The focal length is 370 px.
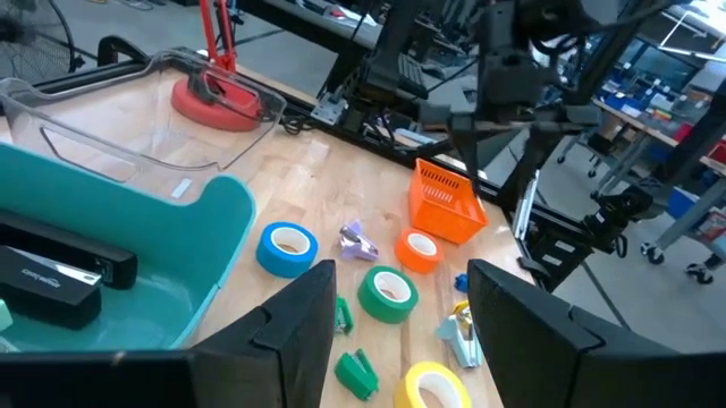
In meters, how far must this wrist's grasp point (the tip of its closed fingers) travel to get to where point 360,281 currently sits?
0.318

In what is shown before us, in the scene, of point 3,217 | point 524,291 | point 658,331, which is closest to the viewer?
point 524,291

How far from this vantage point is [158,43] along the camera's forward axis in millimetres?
3137

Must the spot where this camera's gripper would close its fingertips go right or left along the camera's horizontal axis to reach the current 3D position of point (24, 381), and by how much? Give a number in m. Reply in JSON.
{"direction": "left", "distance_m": 0.044}

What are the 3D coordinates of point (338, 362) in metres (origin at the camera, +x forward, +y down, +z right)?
(0.310, 0.131, -0.023)

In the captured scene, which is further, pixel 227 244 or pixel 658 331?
pixel 658 331

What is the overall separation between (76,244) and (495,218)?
2.155ft

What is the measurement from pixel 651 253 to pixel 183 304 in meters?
4.358

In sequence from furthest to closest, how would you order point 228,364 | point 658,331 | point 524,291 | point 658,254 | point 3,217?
point 658,254
point 658,331
point 3,217
point 524,291
point 228,364

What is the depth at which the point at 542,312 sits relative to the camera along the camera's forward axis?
2.82 inches

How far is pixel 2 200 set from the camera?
0.284 metres

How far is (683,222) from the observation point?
3430 mm

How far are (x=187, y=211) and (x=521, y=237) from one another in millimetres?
598

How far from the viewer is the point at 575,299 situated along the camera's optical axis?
2.432m

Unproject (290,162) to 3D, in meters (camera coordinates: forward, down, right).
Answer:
(0.585, -0.072, -0.119)

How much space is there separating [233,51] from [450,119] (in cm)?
39.5

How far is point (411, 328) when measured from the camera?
0.393 m

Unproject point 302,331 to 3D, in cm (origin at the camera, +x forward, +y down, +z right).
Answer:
(6.9, 2.3, -1.2)

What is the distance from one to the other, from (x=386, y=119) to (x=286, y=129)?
211 millimetres

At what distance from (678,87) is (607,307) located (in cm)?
368.4

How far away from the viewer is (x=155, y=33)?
3312 mm

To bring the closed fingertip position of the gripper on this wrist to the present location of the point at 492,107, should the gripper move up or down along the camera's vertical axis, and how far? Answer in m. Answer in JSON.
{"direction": "up", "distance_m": 0.122}

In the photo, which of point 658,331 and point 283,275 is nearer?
point 283,275

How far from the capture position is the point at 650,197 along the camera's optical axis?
0.726 m

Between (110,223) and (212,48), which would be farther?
(212,48)

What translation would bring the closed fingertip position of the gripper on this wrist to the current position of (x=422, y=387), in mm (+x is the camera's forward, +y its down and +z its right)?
(208, 137, 39)

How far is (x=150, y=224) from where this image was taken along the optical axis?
300 mm
